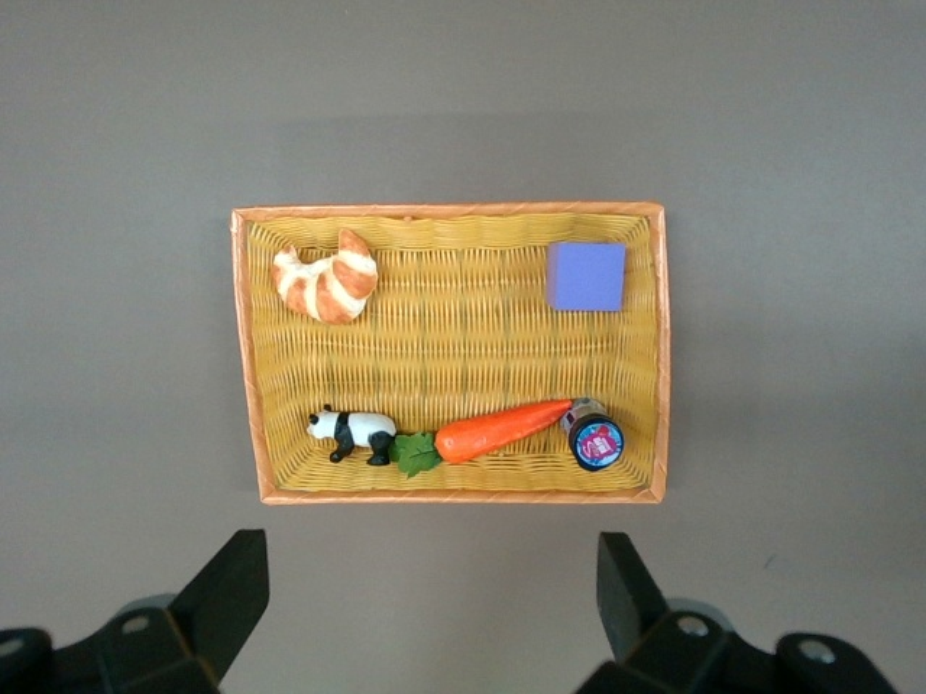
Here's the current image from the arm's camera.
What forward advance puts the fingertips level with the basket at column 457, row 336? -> 42.0 cm ahead.
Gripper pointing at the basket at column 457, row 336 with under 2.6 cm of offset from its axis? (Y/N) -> N.
